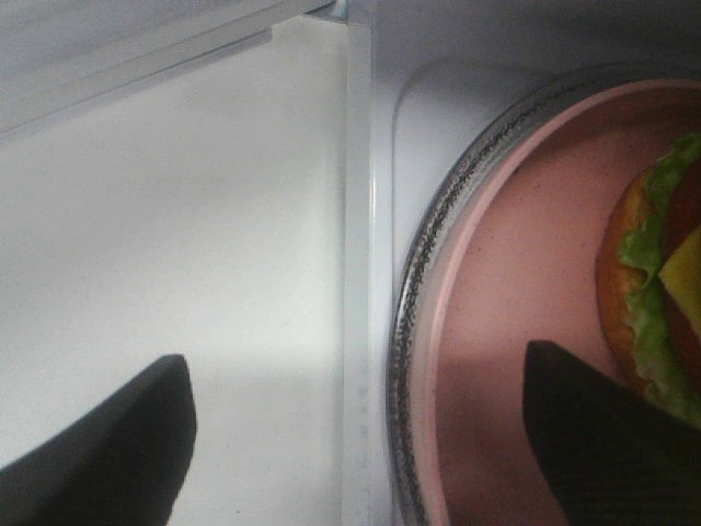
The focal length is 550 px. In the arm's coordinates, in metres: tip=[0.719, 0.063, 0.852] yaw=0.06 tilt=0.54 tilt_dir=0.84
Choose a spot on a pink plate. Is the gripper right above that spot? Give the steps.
Pink plate: pixel (515, 308)
Going straight down, the gripper lands at: (242, 326)
Error right in the image ≈ 0.077 m
Error up in the image ≈ 0.010 m
Image right, in the arm's axes = (cos(yaw), sin(yaw)) = (cos(0.06), sin(0.06)) = (0.998, 0.060)
Image up, in the arm's axes = (-sin(yaw), cos(yaw)) = (-0.060, 0.998)
Move = error right * image right + error up * image up = 0.077 * (0.998, 0.060) + 0.010 * (-0.060, 0.998) = (0.076, 0.015) m
Target = tip + move = (0.719, 0.063) + (0.076, 0.015) = (0.795, 0.078) m
Distance to move = sqrt(0.076^2 + 0.015^2) = 0.077 m
Lined up (within 0.02 m)? 0.077 >= 0.02, so no
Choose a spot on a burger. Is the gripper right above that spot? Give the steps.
Burger: pixel (657, 275)
Going straight down, the gripper lands at: (242, 326)
Error right in the image ≈ 0.099 m
Error up in the image ≈ 0.023 m
Image right, in the arm's axes = (cos(yaw), sin(yaw)) = (cos(0.06), sin(0.06)) = (0.998, 0.060)
Image up, in the arm's axes = (-sin(yaw), cos(yaw)) = (-0.060, 0.998)
Move = error right * image right + error up * image up = 0.099 * (0.998, 0.060) + 0.023 * (-0.060, 0.998) = (0.097, 0.029) m
Target = tip + move = (0.719, 0.063) + (0.097, 0.029) = (0.816, 0.092) m
Distance to move = sqrt(0.097^2 + 0.029^2) = 0.101 m
Lined up (within 0.02 m)? 0.101 >= 0.02, so no
